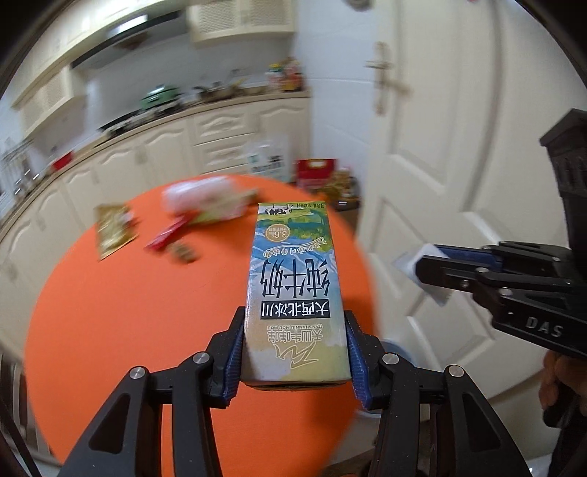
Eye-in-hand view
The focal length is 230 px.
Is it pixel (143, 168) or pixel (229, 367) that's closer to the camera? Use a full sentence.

When pixel (143, 168) and pixel (229, 367) are compared by distance to the camera, the closer is pixel (229, 367).

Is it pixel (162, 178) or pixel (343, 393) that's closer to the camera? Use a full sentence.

When pixel (162, 178) and pixel (343, 393) are compared by distance to the camera, the closer is pixel (343, 393).

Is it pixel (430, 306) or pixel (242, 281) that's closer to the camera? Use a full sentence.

When pixel (430, 306) and pixel (242, 281) are compared by distance to the camera, the closer is pixel (242, 281).

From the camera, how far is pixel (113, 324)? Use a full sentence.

The photo places pixel (113, 324) at a depth of 19 cm.

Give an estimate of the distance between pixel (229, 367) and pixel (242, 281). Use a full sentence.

The actual distance between pixel (229, 367) and pixel (242, 281) is close to 16 cm.

